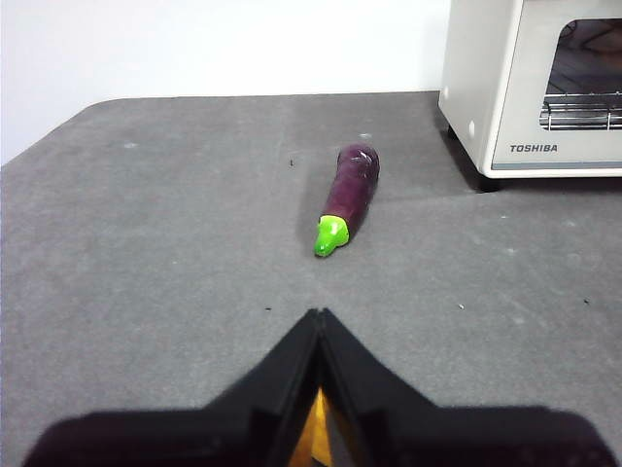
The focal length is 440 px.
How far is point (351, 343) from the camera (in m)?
0.105
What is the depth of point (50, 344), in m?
0.290
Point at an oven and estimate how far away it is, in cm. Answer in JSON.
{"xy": [534, 88], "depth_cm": 36.4}
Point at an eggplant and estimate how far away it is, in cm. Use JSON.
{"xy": [349, 194], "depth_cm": 38.5}
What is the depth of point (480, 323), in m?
0.291
